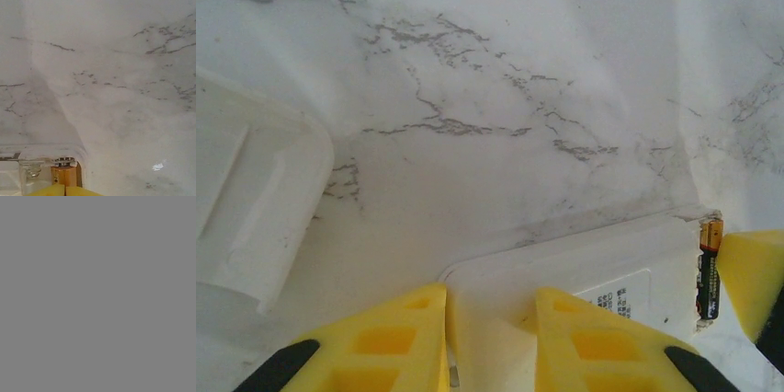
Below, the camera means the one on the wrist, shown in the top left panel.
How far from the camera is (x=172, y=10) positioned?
0.095 metres

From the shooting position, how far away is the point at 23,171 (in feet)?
0.295

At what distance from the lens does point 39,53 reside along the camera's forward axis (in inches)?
3.70

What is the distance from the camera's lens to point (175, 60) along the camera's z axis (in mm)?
98

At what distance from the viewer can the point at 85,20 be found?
0.093 meters

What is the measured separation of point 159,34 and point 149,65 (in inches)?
0.47

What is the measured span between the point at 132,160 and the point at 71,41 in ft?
0.177

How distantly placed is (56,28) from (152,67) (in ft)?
0.130

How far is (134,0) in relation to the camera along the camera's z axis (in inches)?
3.67

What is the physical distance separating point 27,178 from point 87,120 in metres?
0.032

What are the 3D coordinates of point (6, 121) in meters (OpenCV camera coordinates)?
(-0.038, 0.010, 0.098)

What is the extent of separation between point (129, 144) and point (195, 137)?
2.6 centimetres

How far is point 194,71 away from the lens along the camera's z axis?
9.9 cm

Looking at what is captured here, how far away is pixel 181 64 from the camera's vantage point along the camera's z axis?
9.8 centimetres

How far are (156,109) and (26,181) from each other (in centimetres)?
5.8

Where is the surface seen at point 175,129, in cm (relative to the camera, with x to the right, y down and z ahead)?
(3.0, 1.3, 10.3)

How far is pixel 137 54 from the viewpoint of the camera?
0.317 feet

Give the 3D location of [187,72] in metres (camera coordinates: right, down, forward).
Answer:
(0.034, -0.010, 0.099)
